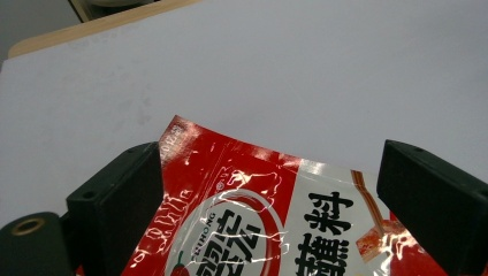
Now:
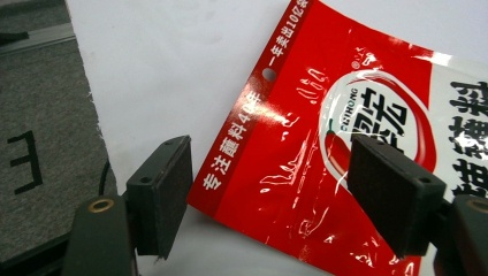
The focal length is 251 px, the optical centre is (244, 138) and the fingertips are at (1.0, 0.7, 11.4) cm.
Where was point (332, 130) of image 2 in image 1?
[180, 263]
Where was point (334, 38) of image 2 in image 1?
[203, 160]
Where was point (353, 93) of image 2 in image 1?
[210, 219]
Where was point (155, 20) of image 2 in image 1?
[62, 158]
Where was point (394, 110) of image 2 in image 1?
[246, 233]
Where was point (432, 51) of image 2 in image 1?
[300, 159]
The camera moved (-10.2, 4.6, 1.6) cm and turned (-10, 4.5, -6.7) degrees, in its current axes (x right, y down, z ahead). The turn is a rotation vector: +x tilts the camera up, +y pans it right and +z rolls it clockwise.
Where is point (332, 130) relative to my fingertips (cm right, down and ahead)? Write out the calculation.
Match in image 1: (180, 263)
Lens distortion: small
With the camera's turn undone = (180, 263) rotated by (10, -4.5, 6.7) degrees = (152, 206)
Parallax in x = 152 - 332 = -180 px
Pixels from centre = 152 - 244 = -92 px
Depth = (focal length * move right - pixels from centre * move ahead) / parallax = (251 * (-10.2) - (-92) * 1.6) / (-180) = (-2560.2 - (-147.2)) / (-180) = -2413 / (-180) = 13.4 cm
Right of the camera = (x - centre x) * depth / focal length = (332 - 244) * 13.4 / 251 = 4.7 cm
Down from the camera = (y - centre y) * depth / focal length = (130 - 138) * 13.4 / 251 = -0.4 cm
Offset = (right, down, depth) - fingertips = (4.7, -0.4, 13.4) - (1.0, 0.7, 11.4) = (3.7, -1.1, 2.0) cm
If I closed now, would that point be between the fingertips? no
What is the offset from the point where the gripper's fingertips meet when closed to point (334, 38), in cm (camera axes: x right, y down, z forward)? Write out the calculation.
Match in image 1: (203, 160)
Lens distortion: small
With the camera's turn undone = (203, 160) rotated by (10, -4.5, 6.7) degrees = (183, 110)
Parallax in x = 183 - 334 = -151 px
Pixels from centre = 183 - 244 = -61 px
Depth = (focal length * move right - pixels from centre * move ahead) / parallax = (251 * (-10.2) - (-61) * 1.6) / (-151) = (-2560.2 - (-97.6)) / (-151) = -2462.6 / (-151) = 16.3 cm
Right of the camera = (x - centre x) * depth / focal length = (334 - 244) * 16.3 / 251 = 5.8 cm
Down from the camera = (y - centre y) * depth / focal length = (38 - 138) * 16.3 / 251 = -6.5 cm
Offset = (right, down, depth) - fingertips = (5.8, -6.5, 16.3) - (1.0, 0.7, 11.4) = (4.8, -7.2, 4.9) cm
If I closed now, would that point be between the fingertips? no
